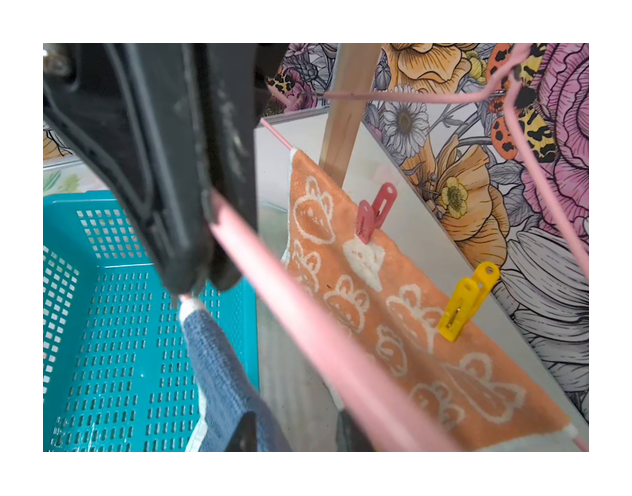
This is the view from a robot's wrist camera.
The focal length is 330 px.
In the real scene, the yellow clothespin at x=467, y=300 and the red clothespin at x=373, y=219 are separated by 7.5 cm, point to point.
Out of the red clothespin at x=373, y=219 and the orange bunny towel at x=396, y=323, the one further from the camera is the orange bunny towel.
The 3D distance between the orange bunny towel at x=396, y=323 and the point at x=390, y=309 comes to 1.6 cm.
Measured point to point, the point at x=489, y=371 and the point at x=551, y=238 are 30.3 cm apart.
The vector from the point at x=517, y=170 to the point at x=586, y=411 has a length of 30.4 cm.
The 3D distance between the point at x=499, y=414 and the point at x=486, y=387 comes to 2.0 cm.
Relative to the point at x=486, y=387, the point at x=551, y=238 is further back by 21.4 cm.
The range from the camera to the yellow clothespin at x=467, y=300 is 20.5 cm.
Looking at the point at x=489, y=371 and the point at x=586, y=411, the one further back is the point at x=586, y=411.
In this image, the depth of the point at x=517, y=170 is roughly 44.7 cm.
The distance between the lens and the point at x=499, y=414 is 22.6 cm.
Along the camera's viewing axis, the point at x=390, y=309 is 27.9 cm out.
